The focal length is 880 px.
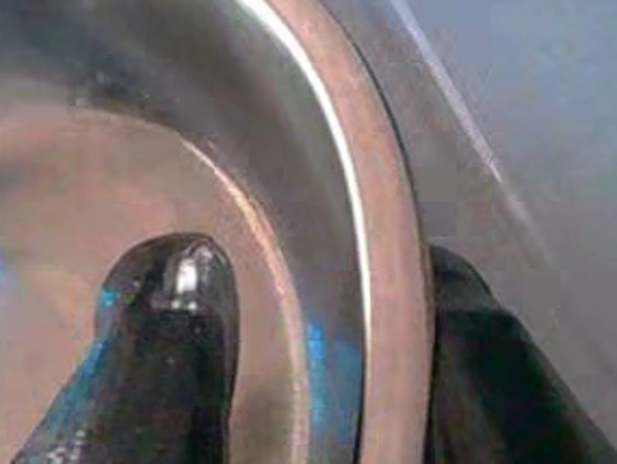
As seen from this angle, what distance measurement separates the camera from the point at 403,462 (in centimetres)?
6.6

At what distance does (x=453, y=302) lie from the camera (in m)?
0.08

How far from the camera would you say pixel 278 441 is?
4.19 inches

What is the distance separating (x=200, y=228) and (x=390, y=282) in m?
0.06

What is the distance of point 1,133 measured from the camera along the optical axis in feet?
0.52

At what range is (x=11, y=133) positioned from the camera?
0.516 feet

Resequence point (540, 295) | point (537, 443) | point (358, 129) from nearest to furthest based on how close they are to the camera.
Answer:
point (537, 443) → point (358, 129) → point (540, 295)

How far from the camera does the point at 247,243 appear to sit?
0.419 ft

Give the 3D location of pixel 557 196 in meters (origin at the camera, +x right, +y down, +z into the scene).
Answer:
(0.033, -0.005, 0.123)

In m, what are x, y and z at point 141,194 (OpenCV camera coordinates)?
(-0.027, -0.006, 0.142)

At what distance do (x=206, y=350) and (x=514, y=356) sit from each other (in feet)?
0.08

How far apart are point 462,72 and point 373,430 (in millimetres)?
88

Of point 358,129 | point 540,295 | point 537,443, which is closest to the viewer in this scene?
point 537,443

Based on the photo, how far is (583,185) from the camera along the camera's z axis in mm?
122

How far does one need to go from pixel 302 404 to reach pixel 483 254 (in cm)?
3.4

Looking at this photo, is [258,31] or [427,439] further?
[258,31]

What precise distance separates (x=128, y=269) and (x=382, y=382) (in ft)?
0.10

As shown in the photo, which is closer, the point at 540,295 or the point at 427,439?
the point at 427,439

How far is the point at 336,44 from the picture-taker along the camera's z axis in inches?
3.81

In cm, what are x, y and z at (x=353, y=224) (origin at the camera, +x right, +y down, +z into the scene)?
(0.4, -0.1, 8.3)

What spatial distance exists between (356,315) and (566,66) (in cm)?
7.4

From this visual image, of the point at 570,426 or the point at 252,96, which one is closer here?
the point at 570,426

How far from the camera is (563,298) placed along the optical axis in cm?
11.4
